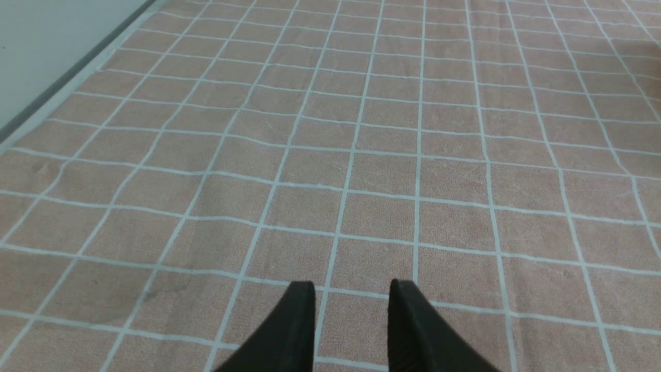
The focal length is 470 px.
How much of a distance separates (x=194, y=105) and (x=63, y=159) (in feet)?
0.336

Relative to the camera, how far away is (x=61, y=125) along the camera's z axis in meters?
0.351

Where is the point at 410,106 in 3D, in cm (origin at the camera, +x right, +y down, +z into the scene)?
(6.3, -7.0, 38.2)

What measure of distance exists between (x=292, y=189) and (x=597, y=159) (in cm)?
22.0

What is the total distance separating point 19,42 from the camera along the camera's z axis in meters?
0.367

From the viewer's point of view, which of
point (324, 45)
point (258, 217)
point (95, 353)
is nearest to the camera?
point (95, 353)

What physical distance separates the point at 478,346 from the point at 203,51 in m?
0.353

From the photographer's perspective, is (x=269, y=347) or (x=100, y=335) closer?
(x=269, y=347)

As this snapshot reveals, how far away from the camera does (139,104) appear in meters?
0.374

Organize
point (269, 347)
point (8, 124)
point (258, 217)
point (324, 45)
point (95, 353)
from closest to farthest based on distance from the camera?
point (269, 347)
point (95, 353)
point (258, 217)
point (8, 124)
point (324, 45)

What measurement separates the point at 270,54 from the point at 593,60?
12.02 inches

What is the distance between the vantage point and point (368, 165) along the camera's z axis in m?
0.326

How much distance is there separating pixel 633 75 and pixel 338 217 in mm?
327

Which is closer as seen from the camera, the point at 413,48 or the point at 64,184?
the point at 64,184

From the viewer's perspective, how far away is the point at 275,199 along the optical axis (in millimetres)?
300

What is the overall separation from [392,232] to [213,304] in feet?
0.363

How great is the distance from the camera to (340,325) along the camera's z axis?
235 mm

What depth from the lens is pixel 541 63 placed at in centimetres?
43.9

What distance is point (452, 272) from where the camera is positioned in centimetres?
26.2

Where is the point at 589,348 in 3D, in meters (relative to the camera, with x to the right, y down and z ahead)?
(0.126, 0.077, 0.230)

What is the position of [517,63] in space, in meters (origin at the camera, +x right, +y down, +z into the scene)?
(0.172, -0.120, 0.438)

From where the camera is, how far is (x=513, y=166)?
1.079 feet

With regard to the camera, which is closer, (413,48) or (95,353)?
(95,353)
